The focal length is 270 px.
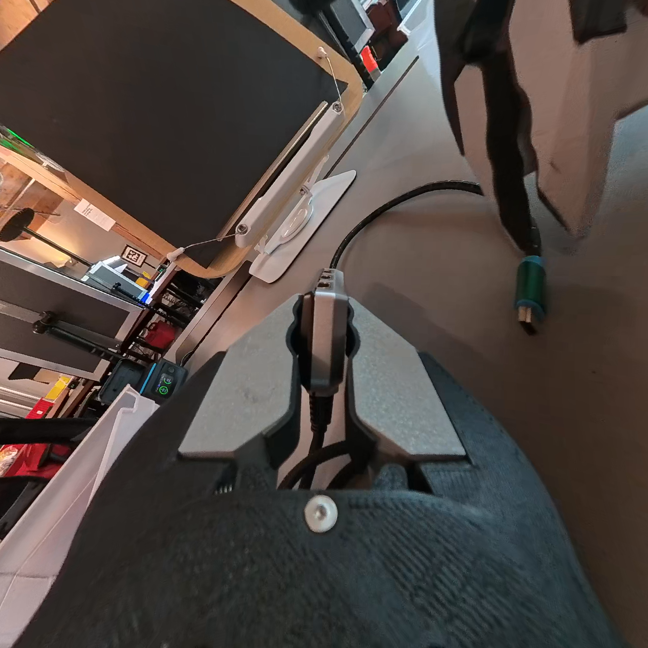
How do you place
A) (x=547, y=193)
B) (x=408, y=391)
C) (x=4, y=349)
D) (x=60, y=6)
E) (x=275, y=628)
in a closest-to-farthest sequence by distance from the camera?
(x=275, y=628) → (x=408, y=391) → (x=547, y=193) → (x=60, y=6) → (x=4, y=349)

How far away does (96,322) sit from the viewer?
673mm

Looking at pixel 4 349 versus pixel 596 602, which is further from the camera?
pixel 4 349

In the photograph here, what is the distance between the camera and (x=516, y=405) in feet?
0.415

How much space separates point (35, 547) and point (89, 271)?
1.887 meters

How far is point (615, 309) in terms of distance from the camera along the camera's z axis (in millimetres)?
121

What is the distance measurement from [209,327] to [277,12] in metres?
0.468

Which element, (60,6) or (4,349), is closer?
(60,6)

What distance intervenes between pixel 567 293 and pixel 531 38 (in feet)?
0.355

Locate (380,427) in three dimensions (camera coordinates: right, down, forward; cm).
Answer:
(1.4, 2.6, 6.9)

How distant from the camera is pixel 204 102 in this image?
330 millimetres

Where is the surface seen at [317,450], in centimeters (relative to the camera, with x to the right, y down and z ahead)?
(-0.4, 7.2, 15.5)

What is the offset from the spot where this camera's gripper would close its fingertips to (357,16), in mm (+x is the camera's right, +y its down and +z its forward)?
(96, -855, 617)

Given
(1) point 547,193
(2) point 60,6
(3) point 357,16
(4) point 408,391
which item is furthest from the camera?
(3) point 357,16

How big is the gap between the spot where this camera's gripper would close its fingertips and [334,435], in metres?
0.098

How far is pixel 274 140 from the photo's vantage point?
328 mm

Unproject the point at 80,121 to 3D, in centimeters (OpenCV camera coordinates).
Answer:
(-29.6, -24.6, 33.0)

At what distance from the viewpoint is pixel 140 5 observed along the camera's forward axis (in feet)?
1.170

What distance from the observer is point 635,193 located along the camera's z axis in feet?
0.461

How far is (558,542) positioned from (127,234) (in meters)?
5.301

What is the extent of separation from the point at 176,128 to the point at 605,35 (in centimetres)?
38.6

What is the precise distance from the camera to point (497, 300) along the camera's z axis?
0.524 ft

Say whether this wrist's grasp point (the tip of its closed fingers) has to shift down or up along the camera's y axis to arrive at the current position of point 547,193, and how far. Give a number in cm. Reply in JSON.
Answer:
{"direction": "up", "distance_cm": 3.9}

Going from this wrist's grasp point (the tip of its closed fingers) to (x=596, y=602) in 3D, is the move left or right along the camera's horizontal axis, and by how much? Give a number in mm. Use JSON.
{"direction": "right", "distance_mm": 43}

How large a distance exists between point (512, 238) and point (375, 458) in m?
0.140

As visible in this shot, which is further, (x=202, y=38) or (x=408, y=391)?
(x=202, y=38)

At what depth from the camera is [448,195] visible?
0.800 ft
